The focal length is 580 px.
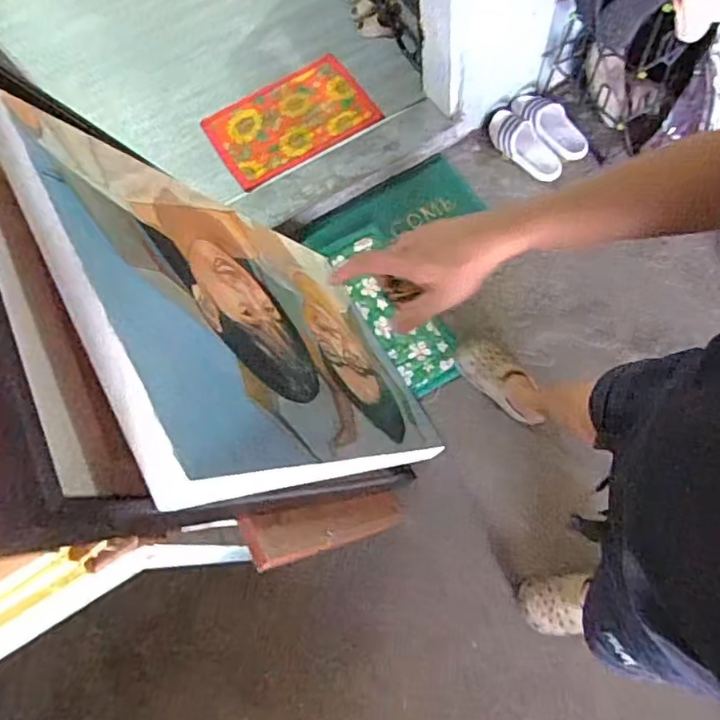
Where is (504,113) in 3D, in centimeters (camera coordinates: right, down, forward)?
(43.1, -73.4, 163.0)

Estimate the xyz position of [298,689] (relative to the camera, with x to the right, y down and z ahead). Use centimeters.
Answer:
(-12.3, 69.8, 137.1)

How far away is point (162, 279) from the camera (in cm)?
81.7

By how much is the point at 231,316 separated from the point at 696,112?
1294mm

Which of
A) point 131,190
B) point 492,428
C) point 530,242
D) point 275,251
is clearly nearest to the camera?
point 530,242

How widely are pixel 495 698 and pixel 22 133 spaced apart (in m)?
1.38

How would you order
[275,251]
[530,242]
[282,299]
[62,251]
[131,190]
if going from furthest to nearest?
[275,251]
[282,299]
[131,190]
[62,251]
[530,242]

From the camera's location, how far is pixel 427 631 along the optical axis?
1.38 m

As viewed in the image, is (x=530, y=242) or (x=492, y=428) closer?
(x=530, y=242)

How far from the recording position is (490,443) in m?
1.42

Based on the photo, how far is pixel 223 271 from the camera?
100.5cm

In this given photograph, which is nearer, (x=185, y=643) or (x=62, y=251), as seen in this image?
(x=62, y=251)

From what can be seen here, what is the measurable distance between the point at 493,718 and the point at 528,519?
1.341 ft

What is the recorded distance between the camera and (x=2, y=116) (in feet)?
2.51

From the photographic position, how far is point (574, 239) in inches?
18.20

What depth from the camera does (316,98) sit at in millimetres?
1809

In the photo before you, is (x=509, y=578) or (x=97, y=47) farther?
(x=97, y=47)

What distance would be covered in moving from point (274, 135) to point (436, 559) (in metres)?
1.27

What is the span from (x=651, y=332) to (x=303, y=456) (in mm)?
1056

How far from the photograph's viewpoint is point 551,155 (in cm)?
159.9

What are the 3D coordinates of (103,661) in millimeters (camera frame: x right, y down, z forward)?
(-537, 634, 1405)

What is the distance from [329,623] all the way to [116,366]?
3.119 feet

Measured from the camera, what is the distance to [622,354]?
144.7 centimetres
